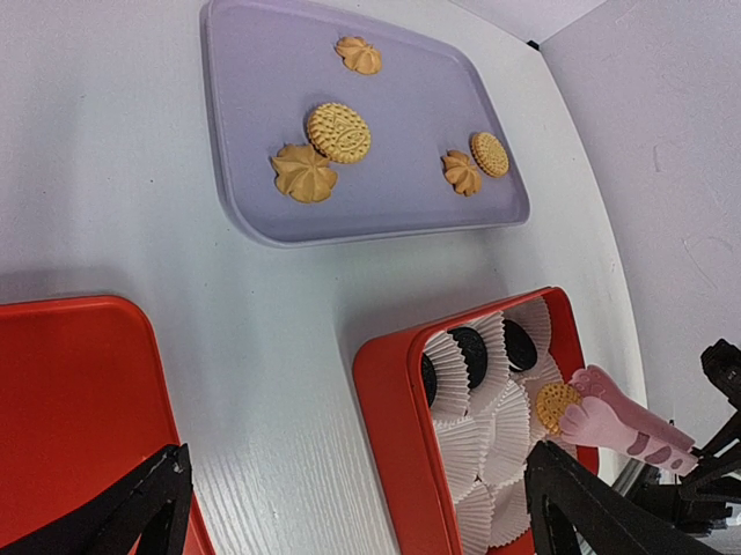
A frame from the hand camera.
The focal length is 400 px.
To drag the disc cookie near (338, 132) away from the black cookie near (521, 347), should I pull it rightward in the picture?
No.

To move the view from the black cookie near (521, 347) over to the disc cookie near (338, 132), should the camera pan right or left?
Left.

